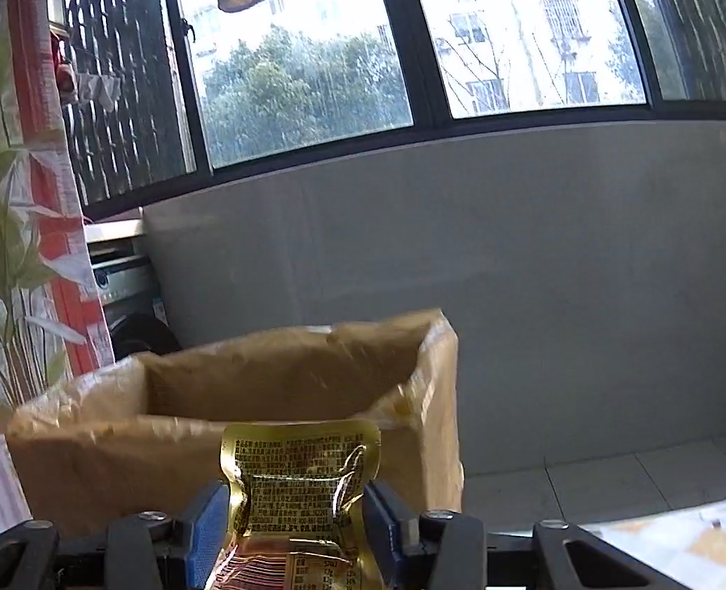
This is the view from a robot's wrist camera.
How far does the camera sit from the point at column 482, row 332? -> Approx. 144.8 cm.
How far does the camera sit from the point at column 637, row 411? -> Approx. 142.4 cm.
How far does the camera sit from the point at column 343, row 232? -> Approx. 145.0 cm.
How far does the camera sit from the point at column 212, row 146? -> Approx. 161.0 cm.
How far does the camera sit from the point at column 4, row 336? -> Approx. 63.9 cm.
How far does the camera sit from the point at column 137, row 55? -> Approx. 163.0 cm.
